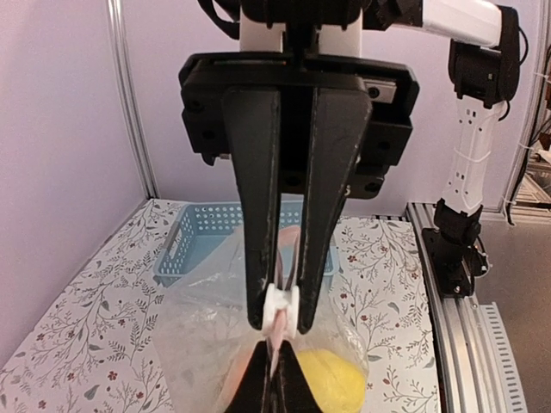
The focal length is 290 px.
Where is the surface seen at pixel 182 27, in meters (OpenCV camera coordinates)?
(-0.210, -0.413, 0.583)

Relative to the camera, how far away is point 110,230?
683 millimetres

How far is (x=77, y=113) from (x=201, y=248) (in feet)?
1.367

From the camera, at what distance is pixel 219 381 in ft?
1.160

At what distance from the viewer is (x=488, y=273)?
476mm

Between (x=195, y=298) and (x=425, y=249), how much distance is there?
470 mm

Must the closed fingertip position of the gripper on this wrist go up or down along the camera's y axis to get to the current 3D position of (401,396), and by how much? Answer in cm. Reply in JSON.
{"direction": "down", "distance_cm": 21.1}

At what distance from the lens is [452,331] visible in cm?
38.7

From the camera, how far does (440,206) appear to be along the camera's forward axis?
457 millimetres

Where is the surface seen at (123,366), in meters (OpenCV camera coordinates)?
(-0.231, 0.254, 0.366)

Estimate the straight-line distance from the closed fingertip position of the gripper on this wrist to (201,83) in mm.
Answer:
100

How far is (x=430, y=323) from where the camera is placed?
1.341 ft

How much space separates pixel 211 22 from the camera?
0.570m

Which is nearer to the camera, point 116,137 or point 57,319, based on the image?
point 57,319

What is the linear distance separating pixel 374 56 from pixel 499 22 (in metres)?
0.338

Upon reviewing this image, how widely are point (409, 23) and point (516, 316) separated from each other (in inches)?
20.48

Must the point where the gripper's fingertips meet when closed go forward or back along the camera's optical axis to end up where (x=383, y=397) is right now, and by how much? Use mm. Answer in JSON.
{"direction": "forward", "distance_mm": 224}

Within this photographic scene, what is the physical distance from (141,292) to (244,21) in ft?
1.706

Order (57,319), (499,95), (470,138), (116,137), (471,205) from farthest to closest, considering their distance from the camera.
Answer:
(116,137) > (57,319) > (471,205) > (470,138) > (499,95)

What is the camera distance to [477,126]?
0.332 meters

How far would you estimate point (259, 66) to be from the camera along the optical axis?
10.4cm

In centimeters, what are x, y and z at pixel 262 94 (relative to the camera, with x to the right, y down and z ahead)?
(-0.4, -3.7, 9.6)

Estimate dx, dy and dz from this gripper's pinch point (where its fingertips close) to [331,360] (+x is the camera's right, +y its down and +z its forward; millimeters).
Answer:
(42, 62, 95)

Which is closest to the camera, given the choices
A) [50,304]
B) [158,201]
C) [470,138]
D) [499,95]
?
[499,95]

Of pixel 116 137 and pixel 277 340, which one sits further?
pixel 116 137

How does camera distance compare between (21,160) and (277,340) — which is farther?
(21,160)

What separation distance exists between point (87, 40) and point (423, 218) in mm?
907
